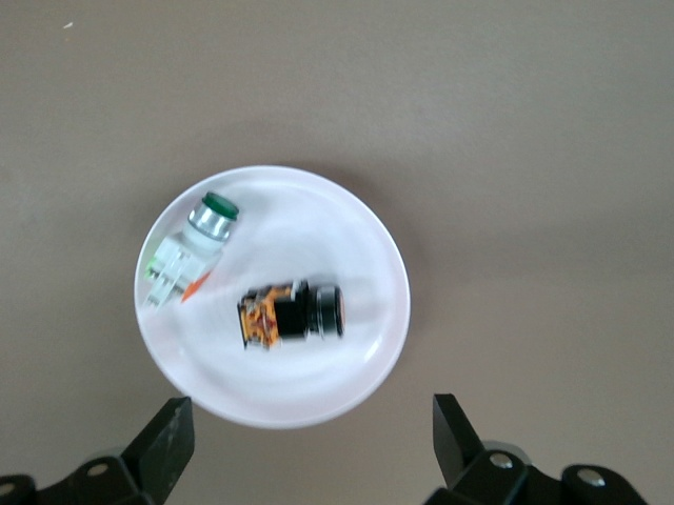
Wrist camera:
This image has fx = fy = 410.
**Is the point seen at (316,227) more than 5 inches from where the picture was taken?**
Yes.

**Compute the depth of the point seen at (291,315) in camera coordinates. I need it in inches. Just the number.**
10.4

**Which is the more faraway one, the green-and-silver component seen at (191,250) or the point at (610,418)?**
point at (610,418)

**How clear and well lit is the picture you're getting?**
It's a bit soft and slightly dim, but clear enough to make things out.

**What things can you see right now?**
A plate, two push-button-like components and black gripper fingers.

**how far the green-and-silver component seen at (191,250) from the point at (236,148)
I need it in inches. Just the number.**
2.9

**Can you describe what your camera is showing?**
Two push-button-like electrical components lie on a round white plate on a plain greyish-brown surface, with the tips of my black gripper at the bottom of the view.

